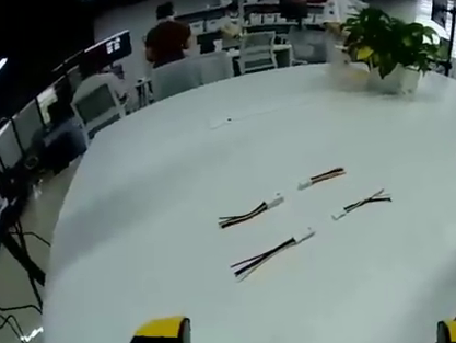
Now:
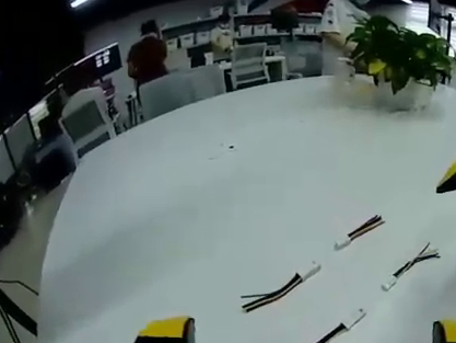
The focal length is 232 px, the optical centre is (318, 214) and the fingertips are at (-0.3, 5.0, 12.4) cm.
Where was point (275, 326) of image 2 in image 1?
[241, 237]
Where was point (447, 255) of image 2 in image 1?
[399, 200]
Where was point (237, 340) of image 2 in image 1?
[210, 247]
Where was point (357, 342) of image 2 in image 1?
[304, 253]
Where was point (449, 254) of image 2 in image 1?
[401, 199]
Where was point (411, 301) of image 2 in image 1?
[357, 229]
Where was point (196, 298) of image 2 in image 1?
[183, 226]
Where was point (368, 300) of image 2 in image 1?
[318, 223]
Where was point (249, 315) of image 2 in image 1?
[224, 230]
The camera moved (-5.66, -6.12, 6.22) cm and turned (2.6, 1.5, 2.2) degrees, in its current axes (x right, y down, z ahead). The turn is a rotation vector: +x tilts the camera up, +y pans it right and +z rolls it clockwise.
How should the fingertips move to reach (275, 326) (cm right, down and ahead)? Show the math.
Same point in image 1: (241, 237)
Lens distortion: too large to triangulate
Depth by eye ~ 19.6 cm
Right of the camera ~ -4.1 cm
Down from the camera ~ 10.3 cm
Offset = (right, down, depth) - fingertips = (-4.1, 10.3, 19.6) - (-0.3, 5.0, 12.4) = (-3.8, 5.3, 7.2) cm
Between the fingers? no
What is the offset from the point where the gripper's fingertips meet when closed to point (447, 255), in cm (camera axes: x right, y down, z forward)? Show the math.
Same point in image 1: (399, 200)
Lens distortion: too large to triangulate
Depth by eye ~ 25.7 cm
Right of the camera ~ 16.3 cm
Down from the camera ~ 5.2 cm
Offset = (right, down, depth) - fingertips = (16.3, 5.2, 25.7) - (-0.3, 5.0, 12.4) = (16.6, 0.2, 13.3) cm
Between the fingers? no
